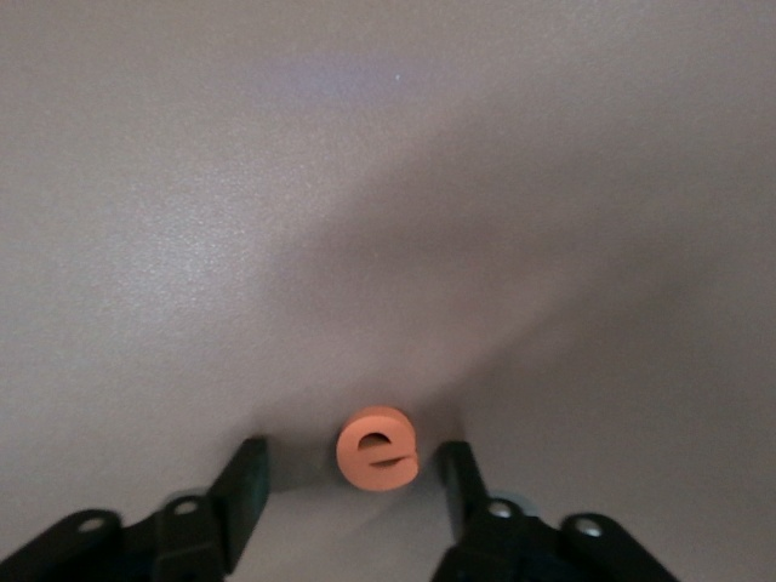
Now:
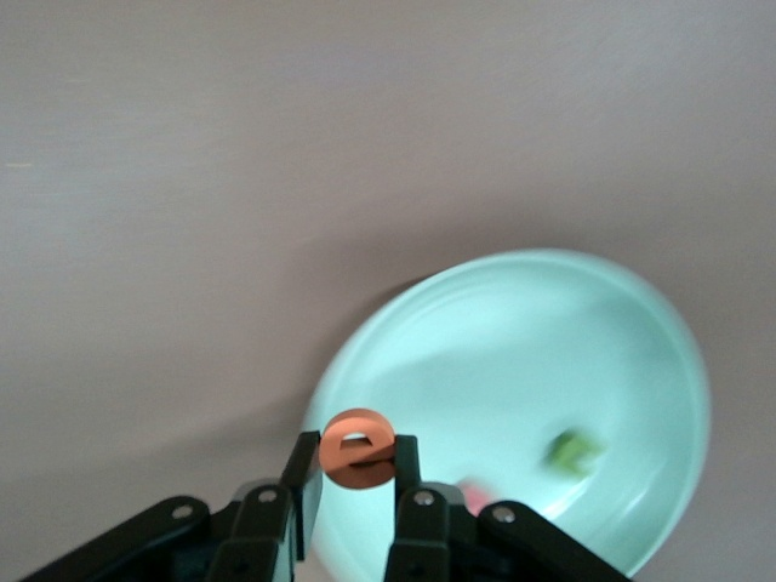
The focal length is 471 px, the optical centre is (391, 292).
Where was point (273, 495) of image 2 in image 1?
on the gripper
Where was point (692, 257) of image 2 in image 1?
out of view
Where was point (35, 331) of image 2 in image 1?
out of view
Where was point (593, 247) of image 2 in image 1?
out of view
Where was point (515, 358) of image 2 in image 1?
out of view
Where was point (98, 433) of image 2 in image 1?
[683, 81]
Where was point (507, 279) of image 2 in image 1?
out of view
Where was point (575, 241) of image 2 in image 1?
out of view
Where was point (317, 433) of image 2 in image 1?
on the gripper
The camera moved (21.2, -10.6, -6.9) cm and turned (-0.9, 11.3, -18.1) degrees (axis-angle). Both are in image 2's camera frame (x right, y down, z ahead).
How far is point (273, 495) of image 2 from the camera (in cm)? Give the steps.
In image 1: it moves with the camera, so can't triangulate
Depth ≈ 11.8 cm
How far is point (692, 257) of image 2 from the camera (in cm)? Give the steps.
In image 1: out of view, so can't triangulate
Depth ≈ 24.6 cm
